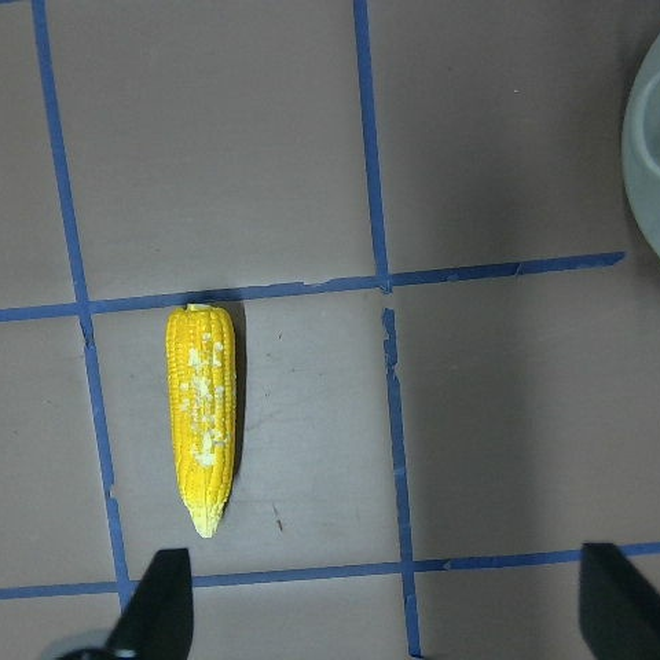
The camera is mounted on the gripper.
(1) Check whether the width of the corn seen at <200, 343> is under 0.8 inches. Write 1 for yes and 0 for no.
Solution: 0
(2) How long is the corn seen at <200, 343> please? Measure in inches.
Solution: 7.2 inches
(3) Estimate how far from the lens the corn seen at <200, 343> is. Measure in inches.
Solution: 18.0 inches
